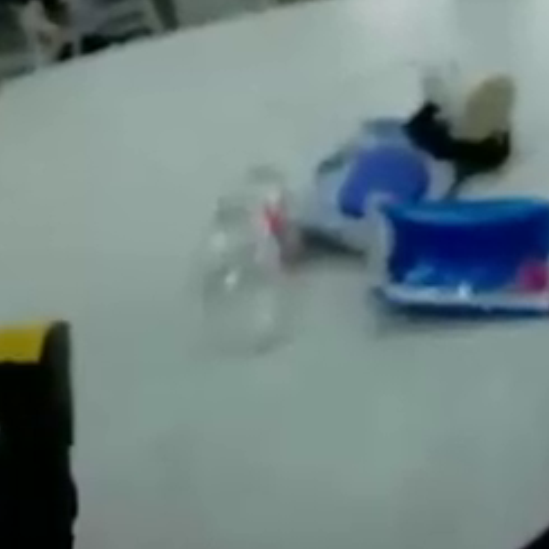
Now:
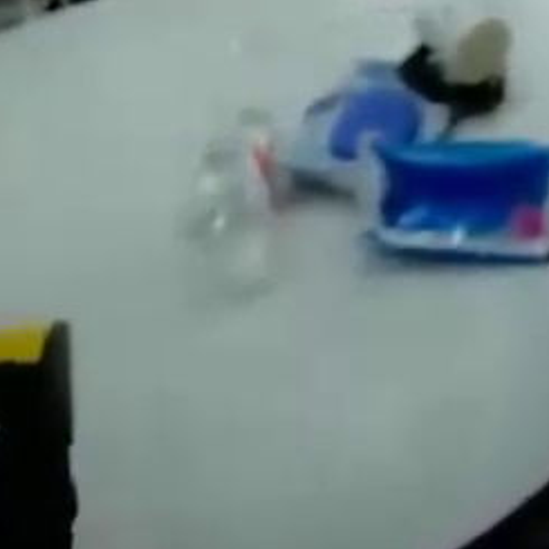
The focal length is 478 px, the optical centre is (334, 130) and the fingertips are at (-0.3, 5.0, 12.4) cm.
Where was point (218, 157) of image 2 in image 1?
[229, 215]
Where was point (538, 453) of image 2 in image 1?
[545, 496]
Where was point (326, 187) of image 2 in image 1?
[335, 245]
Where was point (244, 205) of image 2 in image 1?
[255, 263]
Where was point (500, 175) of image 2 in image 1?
[506, 232]
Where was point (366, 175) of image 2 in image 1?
[374, 234]
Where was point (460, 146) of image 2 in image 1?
[467, 205]
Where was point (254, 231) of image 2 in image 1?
[265, 289]
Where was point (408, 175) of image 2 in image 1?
[416, 233]
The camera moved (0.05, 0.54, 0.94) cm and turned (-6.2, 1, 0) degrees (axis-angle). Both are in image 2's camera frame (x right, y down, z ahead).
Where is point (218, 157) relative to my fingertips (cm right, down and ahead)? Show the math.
Match in image 1: (229, 215)
Lens distortion: small
With the camera's turn undone = (229, 215) rotated by (6.2, -1, 0) degrees = (222, 163)
Parallax in y = 163 - 157 = 6 px, too small to triangulate
Estimated depth ~ 32.8 cm
Right of the camera = (x - centre x) * depth / focal length = (218 - 334) * 32.8 / 478 = -8.0 cm
Down from the camera = (y - centre y) * depth / focal length = (157 - 130) * 32.8 / 478 = 1.9 cm
From the fingertips = (right, down, depth) - fingertips = (-8.0, 1.9, 32.8) - (-0.3, 5.0, 12.4) = (-7.7, -3.1, 20.4) cm
Between the fingers? no
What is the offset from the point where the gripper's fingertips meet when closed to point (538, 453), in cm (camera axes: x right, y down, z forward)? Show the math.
Match in image 1: (545, 496)
Lens distortion: too large to triangulate
Estimated depth ~ 17.6 cm
Right of the camera ~ 9.9 cm
Down from the camera ~ 15.6 cm
From the fingertips = (right, down, depth) - fingertips = (9.9, 15.6, 17.6) - (-0.3, 5.0, 12.4) = (10.2, 10.6, 5.2) cm
Between the fingers? no
